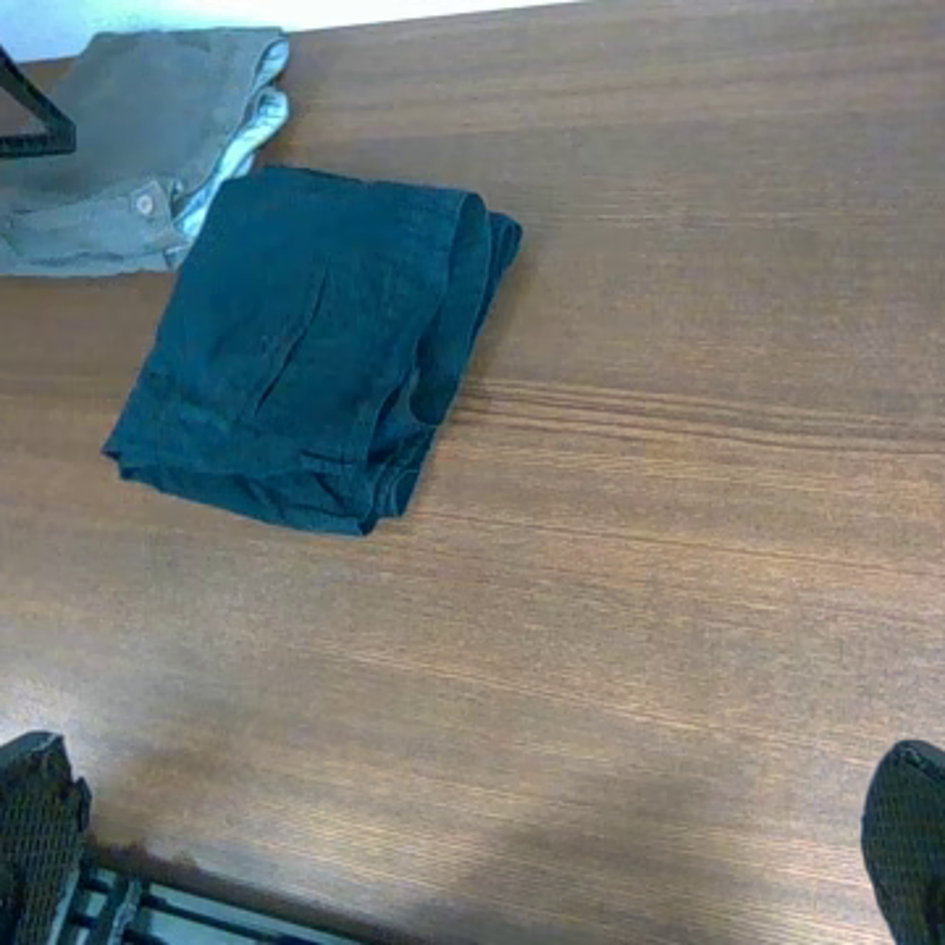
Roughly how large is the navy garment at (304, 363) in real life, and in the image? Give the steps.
Real size ≈ 26.1 cm
Edges: (240, 513), (381, 185)
Size in the image = √((381 − 240)² + (513 − 185)²) = 357 px
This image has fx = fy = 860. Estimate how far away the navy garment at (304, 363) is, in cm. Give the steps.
Depth = focal length × real size / size in the image = 860 × 26.1 / 357 = 62.9 cm
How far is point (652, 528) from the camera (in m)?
0.528
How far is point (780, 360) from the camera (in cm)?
55.0
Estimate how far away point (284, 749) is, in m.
0.536
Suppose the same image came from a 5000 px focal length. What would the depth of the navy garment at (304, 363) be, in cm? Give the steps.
Depth = focal length × real size / size in the image = 5000 × 26.1 / 357 = 365.5 cm
